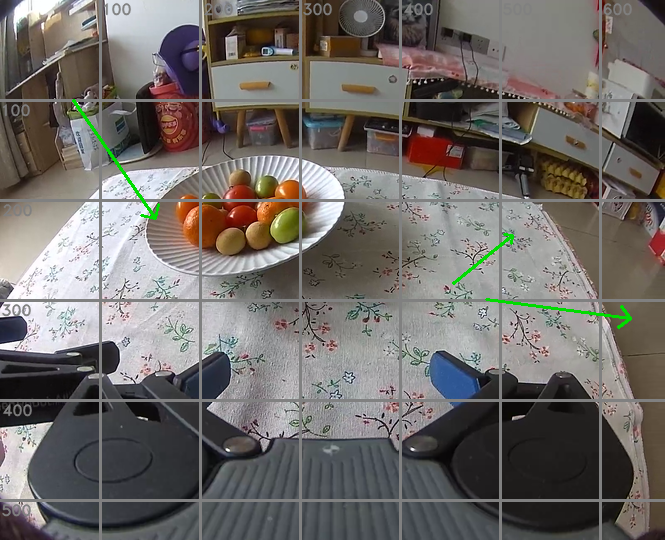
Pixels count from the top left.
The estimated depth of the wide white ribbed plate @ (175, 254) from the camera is 10.0 in.
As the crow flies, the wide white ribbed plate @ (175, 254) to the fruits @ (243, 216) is 2.9 in.
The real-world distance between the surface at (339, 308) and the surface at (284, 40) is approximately 46.9 in.
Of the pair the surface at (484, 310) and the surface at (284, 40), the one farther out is the surface at (284, 40).
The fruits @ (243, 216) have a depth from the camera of 11.2 in.
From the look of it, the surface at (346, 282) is 11.1 in from the camera.
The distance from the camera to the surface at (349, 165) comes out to 43.5 in.
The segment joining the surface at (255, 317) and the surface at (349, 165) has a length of 38.7 in.
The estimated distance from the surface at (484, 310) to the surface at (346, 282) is 5.2 in.
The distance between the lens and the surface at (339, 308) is 10.3 in.
